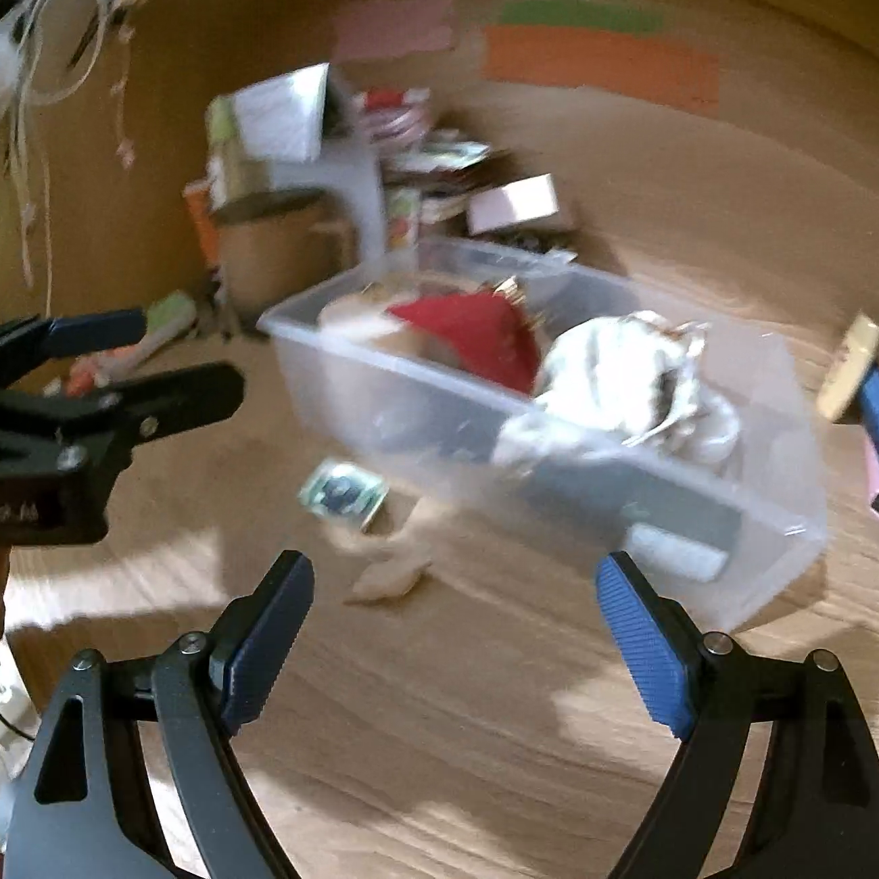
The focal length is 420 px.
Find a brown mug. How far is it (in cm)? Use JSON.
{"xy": [276, 249], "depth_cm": 25.9}
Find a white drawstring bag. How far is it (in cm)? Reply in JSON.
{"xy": [634, 378], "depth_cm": 15.5}
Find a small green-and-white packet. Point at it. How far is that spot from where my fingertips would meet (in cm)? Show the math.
Where the fingertips would meet: at (455, 564), depth: about 12.9 cm
Small green-and-white packet: at (343, 493), depth: about 18.8 cm
Ahead = object depth - fingertip depth = 18.8 - 12.9 = 5.9 cm
Right of the fingertips: about -5.1 cm
Down from the fingertips: about -1.6 cm
Distance = sqrt(ahead^2 + right^2 + down^2) = sqrt(5.9^2 + (-5.1)^2 + (-1.6)^2) = 8.0 cm
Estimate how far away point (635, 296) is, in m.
0.229
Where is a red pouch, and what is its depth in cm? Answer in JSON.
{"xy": [479, 332], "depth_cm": 17.1}
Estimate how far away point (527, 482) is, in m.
0.158
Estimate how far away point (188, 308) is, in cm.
32.0
